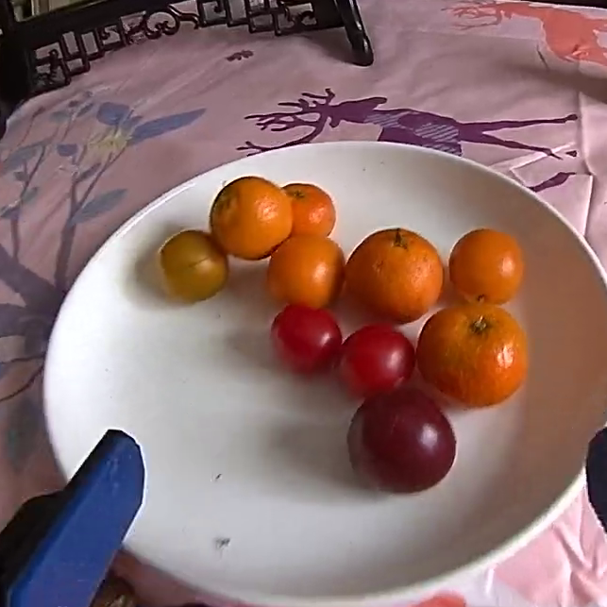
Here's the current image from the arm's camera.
Where is the white plate at 259,513 vertically in the frame compared to the small red tomato at 306,337, up or down?
down
Is the small red tomato at 306,337 narrow enough for a parallel gripper with a 1.3 cm stroke? (yes/no)
no
